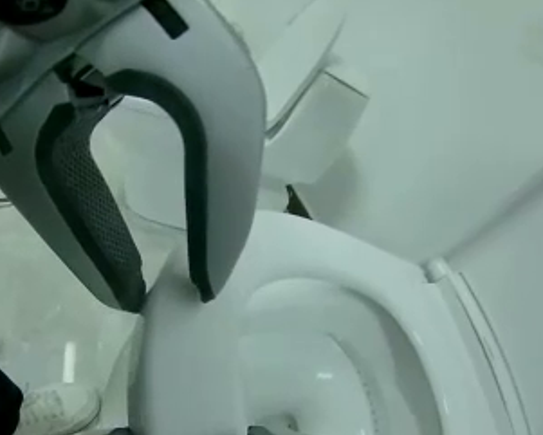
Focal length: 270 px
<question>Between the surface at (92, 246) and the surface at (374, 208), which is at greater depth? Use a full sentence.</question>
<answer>As for the surface at (92, 246) and the surface at (374, 208), the farther away is the surface at (374, 208).</answer>
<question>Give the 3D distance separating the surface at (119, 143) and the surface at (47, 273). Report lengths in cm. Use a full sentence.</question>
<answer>The direct distance between the surface at (119, 143) and the surface at (47, 273) works out to 43.6 cm.</answer>
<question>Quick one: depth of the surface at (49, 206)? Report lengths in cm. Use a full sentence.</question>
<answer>The estimated depth of the surface at (49, 206) from the camera is 7.9 cm.</answer>
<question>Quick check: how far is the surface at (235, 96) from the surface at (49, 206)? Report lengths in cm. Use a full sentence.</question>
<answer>A straight line from the surface at (235, 96) to the surface at (49, 206) would be 7.4 cm long.</answer>
